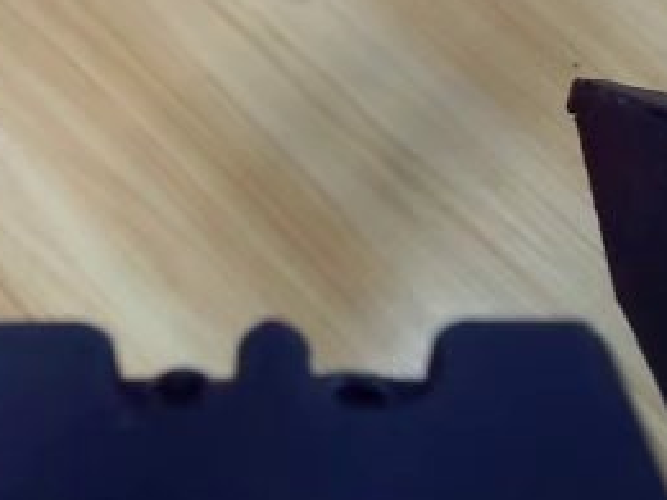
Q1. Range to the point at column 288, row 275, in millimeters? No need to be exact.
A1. 328

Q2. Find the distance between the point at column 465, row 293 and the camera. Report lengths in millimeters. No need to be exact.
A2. 326

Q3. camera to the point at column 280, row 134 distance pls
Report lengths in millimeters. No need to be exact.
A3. 330

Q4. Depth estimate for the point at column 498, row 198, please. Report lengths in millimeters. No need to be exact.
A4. 327

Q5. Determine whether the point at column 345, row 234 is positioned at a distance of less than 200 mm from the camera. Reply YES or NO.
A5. NO

